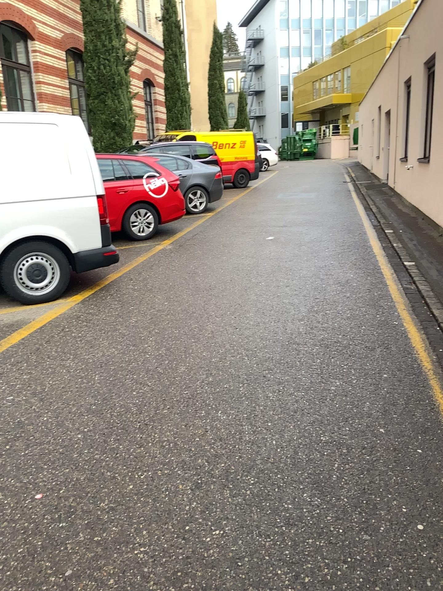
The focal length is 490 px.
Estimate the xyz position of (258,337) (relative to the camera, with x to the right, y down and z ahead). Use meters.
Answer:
(0.31, 0.39, 4.03)

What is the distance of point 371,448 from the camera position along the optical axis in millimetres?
2557

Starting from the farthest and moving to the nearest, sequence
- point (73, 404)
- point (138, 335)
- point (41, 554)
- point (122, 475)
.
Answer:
point (138, 335) → point (73, 404) → point (122, 475) → point (41, 554)

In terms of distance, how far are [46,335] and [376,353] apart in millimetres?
2721

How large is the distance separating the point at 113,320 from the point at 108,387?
4.25 ft

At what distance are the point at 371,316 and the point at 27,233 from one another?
338 cm

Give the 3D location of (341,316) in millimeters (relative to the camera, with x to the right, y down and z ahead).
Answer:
(1091, 246, 4430)

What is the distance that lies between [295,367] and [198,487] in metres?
1.42

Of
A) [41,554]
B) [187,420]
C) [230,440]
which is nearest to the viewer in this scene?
[41,554]

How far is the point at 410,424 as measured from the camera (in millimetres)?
2758

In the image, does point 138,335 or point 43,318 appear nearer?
point 138,335

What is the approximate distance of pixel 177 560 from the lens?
190cm

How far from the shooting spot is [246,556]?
6.29 ft

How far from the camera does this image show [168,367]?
353 centimetres

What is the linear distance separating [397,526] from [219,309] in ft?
9.35

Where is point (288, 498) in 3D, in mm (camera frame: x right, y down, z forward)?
(305, 940, 2205)

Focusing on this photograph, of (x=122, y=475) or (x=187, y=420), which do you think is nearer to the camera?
(x=122, y=475)

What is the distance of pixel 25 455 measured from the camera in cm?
257

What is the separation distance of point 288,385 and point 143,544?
60.0 inches

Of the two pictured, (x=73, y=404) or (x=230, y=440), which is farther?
(x=73, y=404)

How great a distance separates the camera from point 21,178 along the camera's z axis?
188 inches

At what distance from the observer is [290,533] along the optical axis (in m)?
2.02

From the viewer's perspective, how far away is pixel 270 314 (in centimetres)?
454
